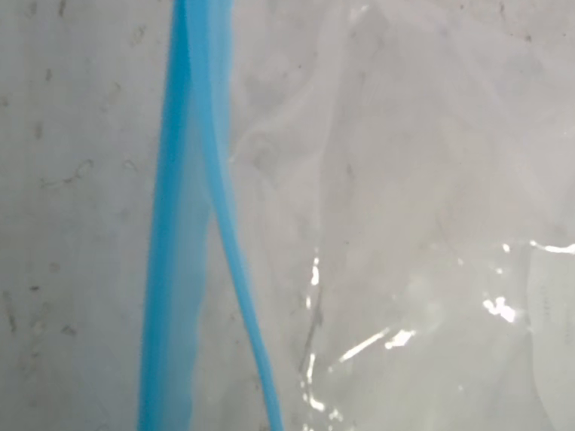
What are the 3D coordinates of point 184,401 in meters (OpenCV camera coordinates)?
(-0.023, 0.037, 0.113)

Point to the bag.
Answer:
(544, 136)

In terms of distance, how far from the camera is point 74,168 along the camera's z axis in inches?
4.07

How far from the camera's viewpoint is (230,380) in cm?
11.9

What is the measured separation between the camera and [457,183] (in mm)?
157

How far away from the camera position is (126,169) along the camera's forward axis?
0.11m

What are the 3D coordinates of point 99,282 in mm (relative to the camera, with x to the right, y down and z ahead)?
(-39, 13, 105)

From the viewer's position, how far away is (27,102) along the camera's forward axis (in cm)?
9.9

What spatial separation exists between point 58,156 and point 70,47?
0.02m

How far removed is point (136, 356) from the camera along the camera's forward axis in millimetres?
108

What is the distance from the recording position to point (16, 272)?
0.10 m

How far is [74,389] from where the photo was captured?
10.2cm

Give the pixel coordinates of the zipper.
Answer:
[173,212]
